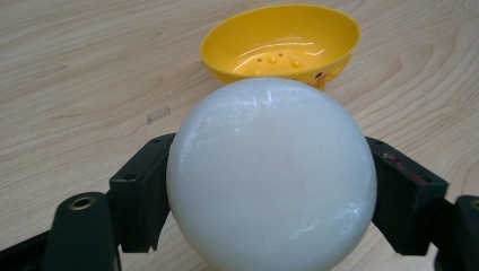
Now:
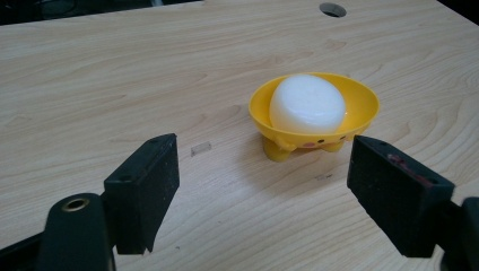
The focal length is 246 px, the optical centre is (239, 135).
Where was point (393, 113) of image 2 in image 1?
[381, 49]
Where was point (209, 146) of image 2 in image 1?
[168, 110]
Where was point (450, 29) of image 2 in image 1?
out of view
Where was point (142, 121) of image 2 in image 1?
[88, 92]
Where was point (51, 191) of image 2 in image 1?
out of view
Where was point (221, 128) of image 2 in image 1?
[182, 88]
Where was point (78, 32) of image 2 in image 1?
[4, 0]
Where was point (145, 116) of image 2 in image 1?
[91, 87]
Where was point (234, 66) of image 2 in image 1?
[193, 19]
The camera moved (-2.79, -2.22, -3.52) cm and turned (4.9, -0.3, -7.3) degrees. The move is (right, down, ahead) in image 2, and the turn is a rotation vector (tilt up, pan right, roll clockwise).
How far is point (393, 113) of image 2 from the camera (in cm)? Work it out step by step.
Match in image 1: (381, 49)
Lens distortion: small
With the camera's turn undone = (381, 49) rotated by (-4.9, 0.3, 7.3) degrees = (388, 90)
Parallax in y = 90 - 113 = -23 px
Pixels from centre = 90 - 135 = -45 px
Depth = (focal length * move down - pixels from centre * move ahead) / parallax = (246 * (-2.22) - (-45) * (-3.52)) / (-23) = (-546.12 - 158.4) / (-23) = -704.52 / (-23) = 30.6 cm
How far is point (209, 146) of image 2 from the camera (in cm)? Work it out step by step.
Match in image 1: (168, 110)
Lens distortion: small
With the camera's turn undone = (168, 110) rotated by (-4.9, 0.3, 7.3) degrees = (172, 122)
Parallax in x = 172 - 209 = -37 px
Pixels from centre = 172 - 239 = -67 px
Depth = (focal length * move right - pixels from centre * move ahead) / parallax = (246 * (-2.79) - (-67) * (-3.52)) / (-37) = (-686.34 - 235.84) / (-37) = -922.18 / (-37) = 24.9 cm
